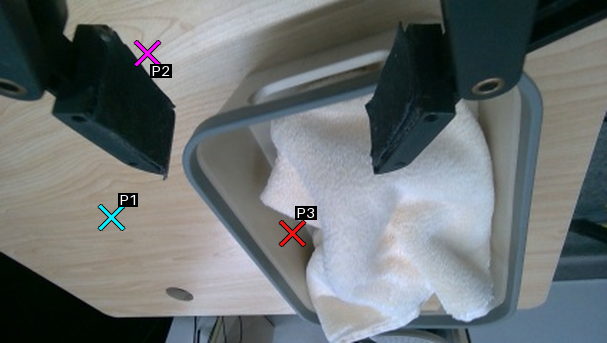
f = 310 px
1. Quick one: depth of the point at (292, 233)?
approx. 319 millimetres
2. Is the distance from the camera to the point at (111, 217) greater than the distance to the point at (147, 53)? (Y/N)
Y
